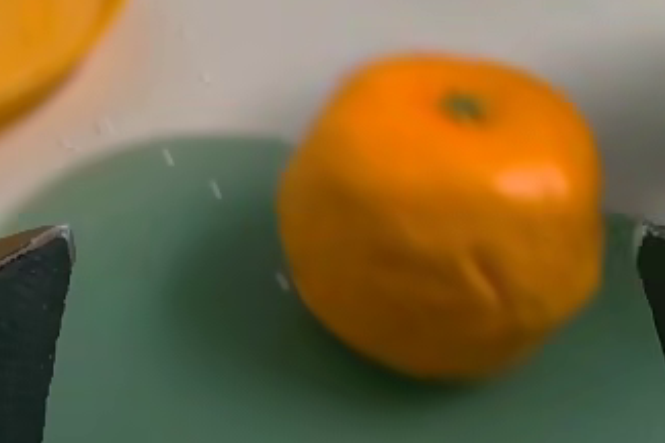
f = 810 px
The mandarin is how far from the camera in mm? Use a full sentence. Measured from the camera, the mandarin is 150 millimetres away.
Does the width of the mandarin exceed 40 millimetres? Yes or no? Yes
